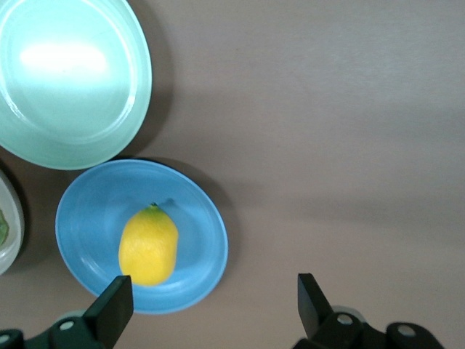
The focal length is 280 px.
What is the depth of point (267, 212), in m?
0.322
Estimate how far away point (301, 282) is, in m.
0.139
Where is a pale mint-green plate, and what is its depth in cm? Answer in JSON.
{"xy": [76, 68], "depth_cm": 28.1}
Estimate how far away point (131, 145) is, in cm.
30.9
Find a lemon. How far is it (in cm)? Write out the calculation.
Position in the image: (149, 238)
Opposite edges: (144, 285), (152, 203)
Apparent size = sqrt((152 - 144)**2 + (285 - 203)**2) = 82 px
Real size ~ 8.5 cm
Distance from the camera = focal length * real size / apparent size = 280 * 8.5 / 82 = 29.0 cm
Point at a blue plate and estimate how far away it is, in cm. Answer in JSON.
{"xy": [96, 207], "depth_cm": 32.6}
